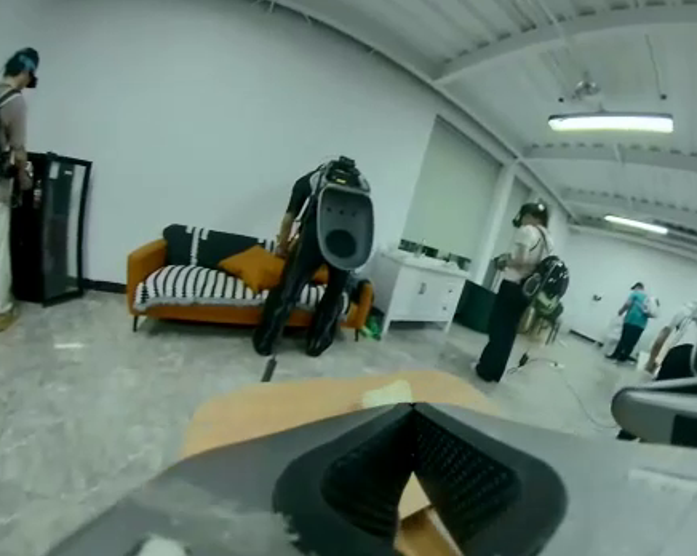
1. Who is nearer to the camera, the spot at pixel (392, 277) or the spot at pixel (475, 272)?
The spot at pixel (392, 277).
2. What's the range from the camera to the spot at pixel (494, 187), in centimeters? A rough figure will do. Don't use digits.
Three hundred eight centimetres.
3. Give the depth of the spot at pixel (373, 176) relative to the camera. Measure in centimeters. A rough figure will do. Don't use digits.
Two hundred thirty-seven centimetres.
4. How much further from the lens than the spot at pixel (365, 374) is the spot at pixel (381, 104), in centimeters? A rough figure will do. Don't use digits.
Fifty-four centimetres.
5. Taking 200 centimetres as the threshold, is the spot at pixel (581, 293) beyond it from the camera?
Yes.
